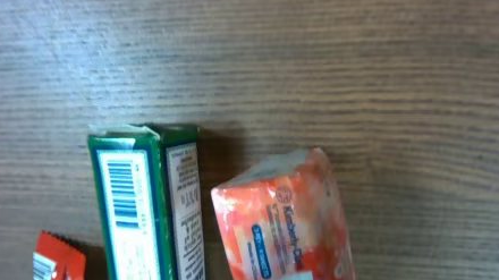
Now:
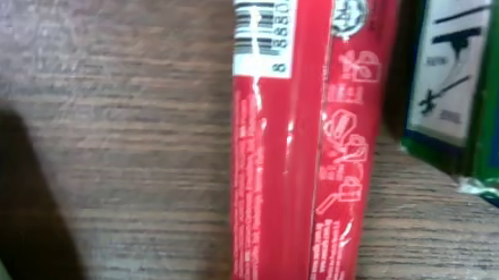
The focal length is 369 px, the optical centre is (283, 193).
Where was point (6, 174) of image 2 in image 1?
out of view
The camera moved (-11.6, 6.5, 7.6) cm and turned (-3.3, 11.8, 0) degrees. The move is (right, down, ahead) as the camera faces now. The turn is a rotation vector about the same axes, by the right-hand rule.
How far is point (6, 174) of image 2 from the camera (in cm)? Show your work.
Same point in image 1: out of view, so can't triangulate
Depth by eye: about 8.2 cm
